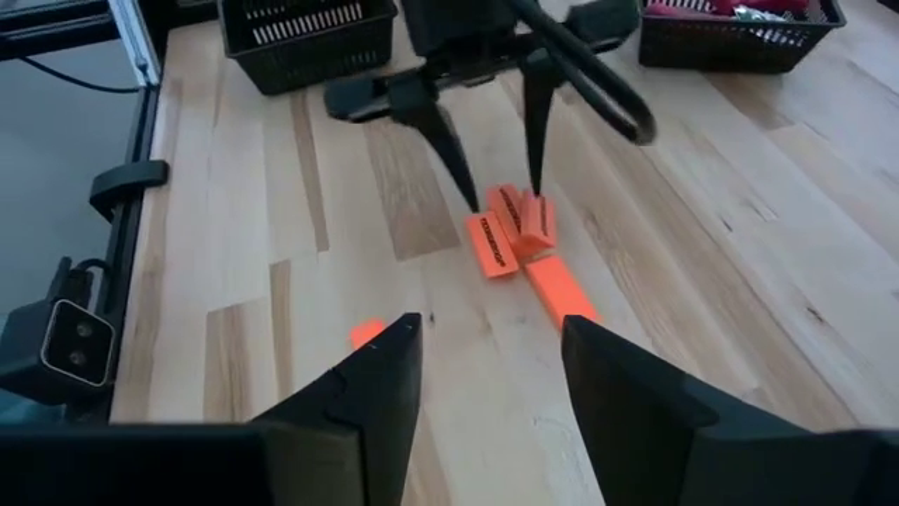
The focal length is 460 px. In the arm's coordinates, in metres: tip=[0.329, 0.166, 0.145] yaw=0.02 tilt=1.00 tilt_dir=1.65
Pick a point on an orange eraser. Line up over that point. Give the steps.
Orange eraser: at (554, 281)
Where the gripper would land: (498, 472)
Error right in the image: about 0.040 m
Error up in the image: about 0.107 m
Image right, in the arm's axes = (cos(yaw), sin(yaw)) = (cos(0.02), sin(0.02)) = (1.000, 0.020)
Image up, in the arm's axes = (-sin(yaw), cos(yaw)) = (-0.020, 1.000)
Move = error right * image right + error up * image up = 0.040 * (1.000, 0.020) + 0.107 * (-0.020, 1.000) = (0.038, 0.108) m
Goal = tip + move = (0.329, 0.166) + (0.038, 0.108) = (0.367, 0.274) m
Distance to move = sqrt(0.038^2 + 0.108^2) = 0.114 m
Lined up already (within 0.02 m)? 0.114 >= 0.02, so no
